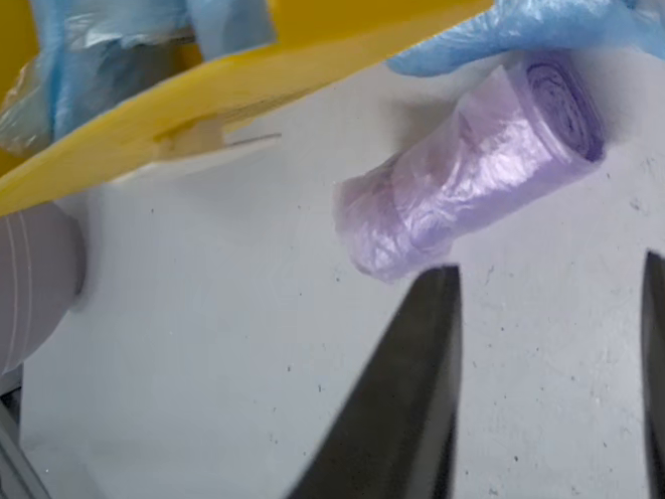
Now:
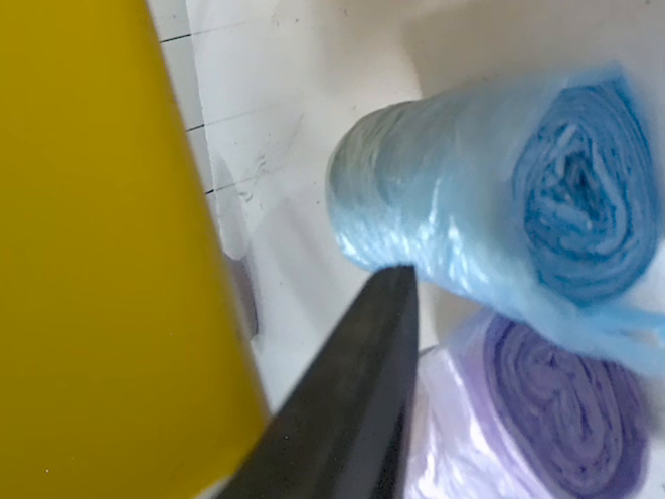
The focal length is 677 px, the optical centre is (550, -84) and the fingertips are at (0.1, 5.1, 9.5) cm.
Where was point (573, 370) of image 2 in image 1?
[563, 99]
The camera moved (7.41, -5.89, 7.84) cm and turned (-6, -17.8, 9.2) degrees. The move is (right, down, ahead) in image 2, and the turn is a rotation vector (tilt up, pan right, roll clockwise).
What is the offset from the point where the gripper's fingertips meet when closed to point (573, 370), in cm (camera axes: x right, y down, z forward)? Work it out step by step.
Match in image 1: (563, 99)
Lens distortion: small
Without the rotation = (563, 99) rotated by (6, 17.8, -9.2) degrees = (804, 11)
Parallax in y = 11 - 370 = -359 px
Pixels from centre = 11 - (-84) = 95 px
Depth = (focal length * move down - pixels from centre * move ahead) / parallax = (677 * (-5.89) - 95 * 7.84) / (-359) = (-3987.53 - 744.8) / (-359) = -4732.33 / (-359) = 13.2 cm
Right of the camera ~ 0.5 cm
Down from the camera ~ 8.3 cm
Offset = (right, down, depth) - fingertips = (0.5, 8.3, 13.2) - (0.1, 5.1, 9.5) = (0.4, 3.2, 3.7) cm
Would closing now pinch that exact spot? no
